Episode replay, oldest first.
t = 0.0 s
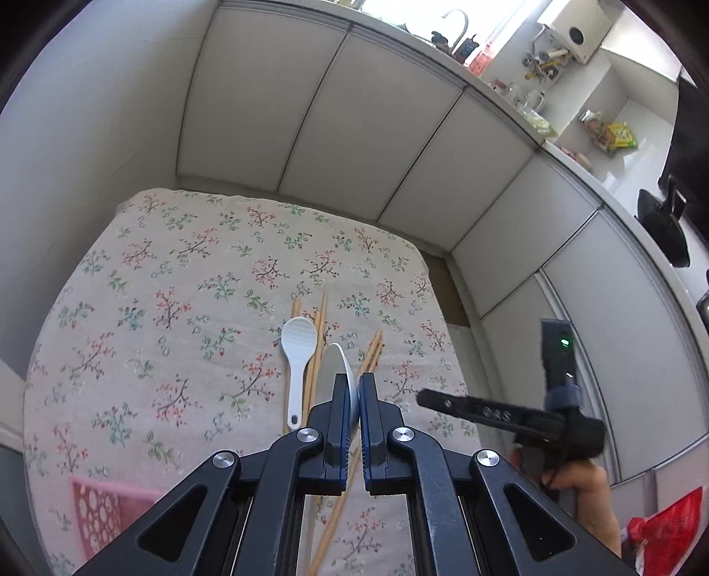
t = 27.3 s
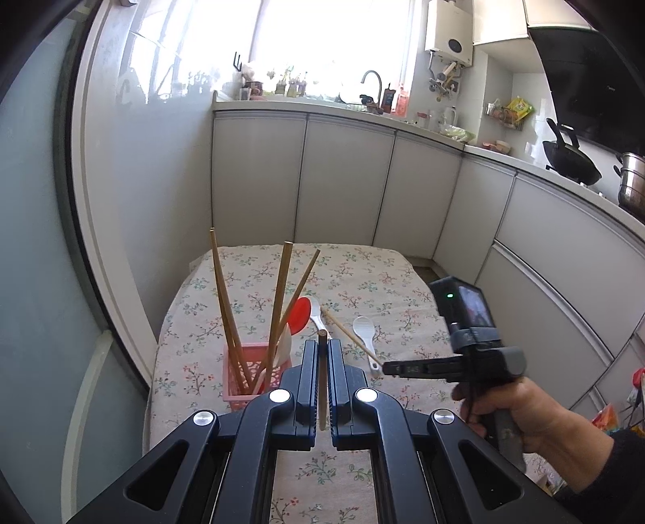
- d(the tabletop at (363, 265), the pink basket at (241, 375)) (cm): 47.5
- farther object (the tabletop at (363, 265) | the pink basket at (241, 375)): tabletop
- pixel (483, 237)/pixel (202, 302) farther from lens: pixel (483, 237)
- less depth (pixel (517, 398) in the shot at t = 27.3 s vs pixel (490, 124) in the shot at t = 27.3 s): pixel (517, 398) in the shot at t = 27.3 s
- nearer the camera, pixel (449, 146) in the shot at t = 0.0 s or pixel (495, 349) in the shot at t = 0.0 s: pixel (449, 146) in the shot at t = 0.0 s
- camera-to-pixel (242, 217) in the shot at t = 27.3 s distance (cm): 108.8
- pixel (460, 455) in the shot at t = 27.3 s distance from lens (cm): 4.8
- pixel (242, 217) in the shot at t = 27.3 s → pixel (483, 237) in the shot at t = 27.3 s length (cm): 111.9
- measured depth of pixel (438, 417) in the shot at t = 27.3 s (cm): 6.5
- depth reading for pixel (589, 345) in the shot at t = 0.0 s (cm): 56.1
